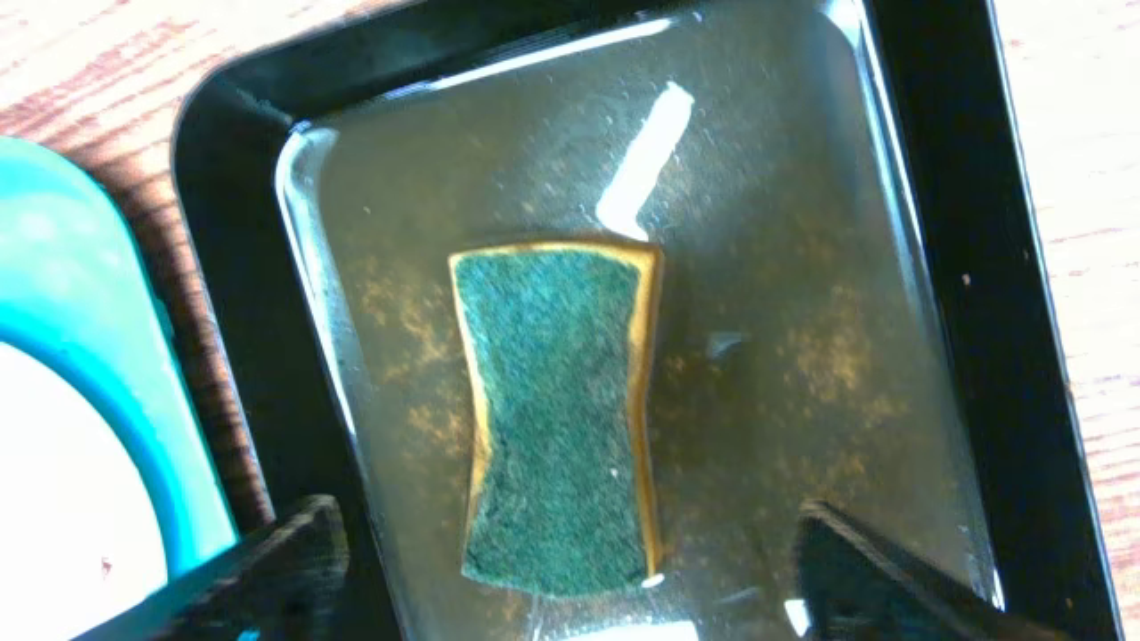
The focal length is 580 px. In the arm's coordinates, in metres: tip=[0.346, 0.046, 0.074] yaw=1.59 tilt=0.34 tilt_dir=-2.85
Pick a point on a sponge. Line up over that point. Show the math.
Sponge: at (556, 300)
Going straight down, the gripper lands at: (586, 430)
Error right in the picture ~ -0.007 m
Error up in the picture ~ 0.034 m
Picture right, in the arm's axes = (cos(yaw), sin(yaw)) = (cos(1.59), sin(1.59)) = (-0.019, 1.000)
Picture up, in the arm's axes = (-sin(yaw), cos(yaw)) = (-1.000, -0.019)
Move = error right * picture right + error up * picture up = -0.007 * (-0.019, 1.000) + 0.034 * (-1.000, -0.019) = (-0.034, -0.008) m
Target = tip + move = (0.346, 0.046) + (-0.034, -0.008) = (0.312, 0.038) m
Length of the move = sqrt((-0.034)**2 + (-0.008)**2) = 0.035 m
Lined up before moving (within 0.02 m)? 0.035 >= 0.02, so no
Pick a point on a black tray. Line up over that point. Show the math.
Black tray: at (303, 81)
Going straight down, the gripper lands at: (586, 430)
Error right in the picture ~ -0.076 m
Error up in the picture ~ 0.091 m
Picture right, in the arm's axes = (cos(yaw), sin(yaw)) = (cos(1.59), sin(1.59)) = (-0.019, 1.000)
Picture up, in the arm's axes = (-sin(yaw), cos(yaw)) = (-1.000, -0.019)
Move = error right * picture right + error up * picture up = -0.076 * (-0.019, 1.000) + 0.091 * (-1.000, -0.019) = (-0.090, -0.078) m
Target = tip + move = (0.346, 0.046) + (-0.090, -0.078) = (0.256, -0.032) m
Length of the move = sqrt((-0.090)**2 + (-0.078)**2) = 0.119 m
Lined up before moving (within 0.02 m)? 0.119 >= 0.02, so no
